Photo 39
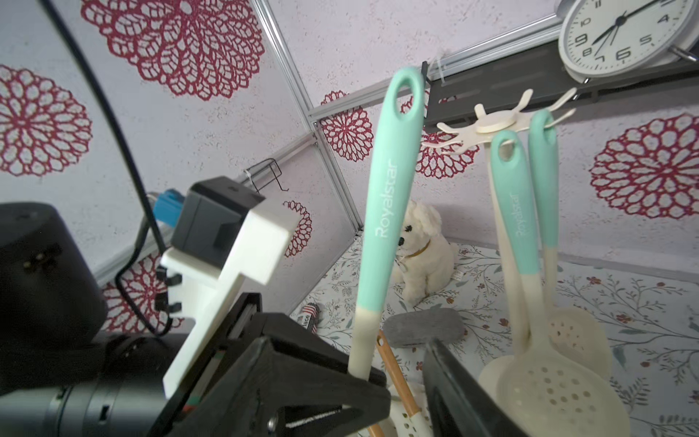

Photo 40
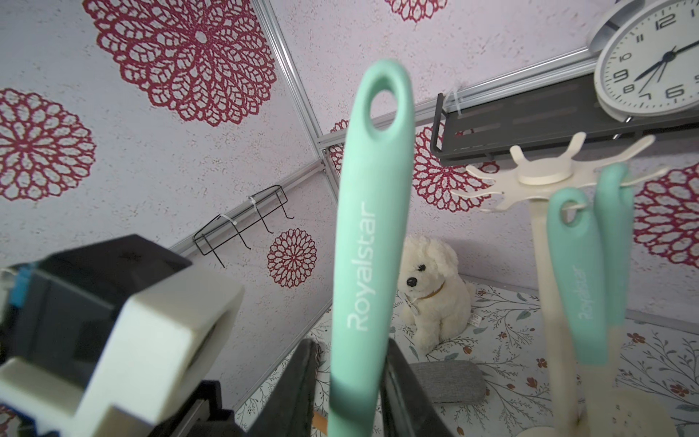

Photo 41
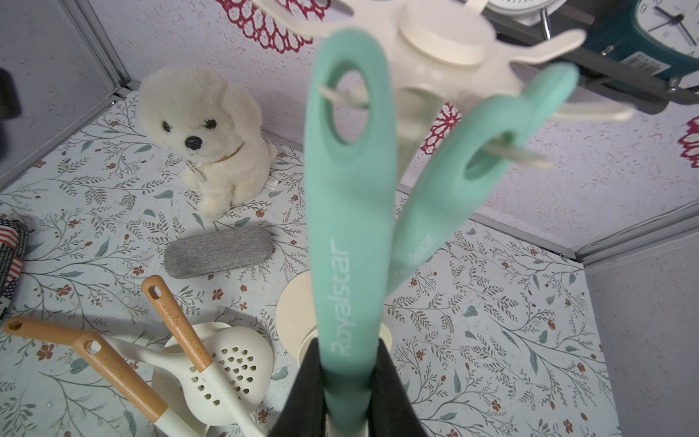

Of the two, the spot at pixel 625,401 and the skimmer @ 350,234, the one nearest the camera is the skimmer @ 350,234.
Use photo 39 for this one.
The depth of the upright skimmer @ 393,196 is 10.0 cm.
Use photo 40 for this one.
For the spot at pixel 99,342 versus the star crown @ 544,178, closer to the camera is the spot at pixel 99,342.
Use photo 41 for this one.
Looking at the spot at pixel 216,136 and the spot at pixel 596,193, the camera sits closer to the spot at pixel 216,136.
